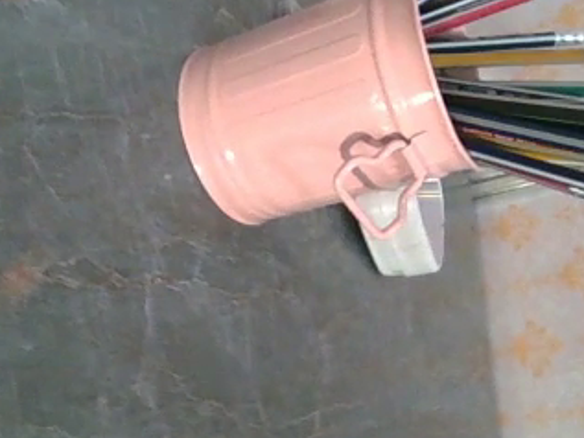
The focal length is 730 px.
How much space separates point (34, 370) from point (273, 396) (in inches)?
5.62

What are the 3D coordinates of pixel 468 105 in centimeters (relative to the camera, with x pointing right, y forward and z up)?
(7.1, 29.2, 4.6)

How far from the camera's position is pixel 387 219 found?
0.31m

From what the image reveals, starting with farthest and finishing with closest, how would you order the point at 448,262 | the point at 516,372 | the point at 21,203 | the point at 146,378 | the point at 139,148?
the point at 516,372 > the point at 448,262 > the point at 139,148 > the point at 146,378 > the point at 21,203

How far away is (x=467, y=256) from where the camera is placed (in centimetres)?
71.8

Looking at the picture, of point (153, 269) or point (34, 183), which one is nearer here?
point (34, 183)

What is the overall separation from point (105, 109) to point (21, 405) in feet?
0.39

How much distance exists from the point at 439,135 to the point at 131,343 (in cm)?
14.0

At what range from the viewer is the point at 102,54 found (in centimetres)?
28.4

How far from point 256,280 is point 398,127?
11.0 cm

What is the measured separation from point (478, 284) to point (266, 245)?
41.9 cm

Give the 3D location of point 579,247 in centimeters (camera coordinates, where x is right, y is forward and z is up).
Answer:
(30.8, 78.0, -3.1)

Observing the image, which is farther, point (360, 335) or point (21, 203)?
point (360, 335)

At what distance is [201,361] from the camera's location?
0.30 metres

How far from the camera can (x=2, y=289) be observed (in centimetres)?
21.6

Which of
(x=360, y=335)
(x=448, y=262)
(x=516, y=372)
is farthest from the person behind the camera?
(x=516, y=372)

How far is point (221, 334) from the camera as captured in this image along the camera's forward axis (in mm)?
313

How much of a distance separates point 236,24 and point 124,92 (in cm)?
12.1

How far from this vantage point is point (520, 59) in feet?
1.14

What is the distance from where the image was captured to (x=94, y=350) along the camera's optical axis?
24.4cm

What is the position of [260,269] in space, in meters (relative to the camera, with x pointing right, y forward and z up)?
(-0.015, 0.355, -0.025)

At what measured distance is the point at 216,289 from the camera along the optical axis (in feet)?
1.04
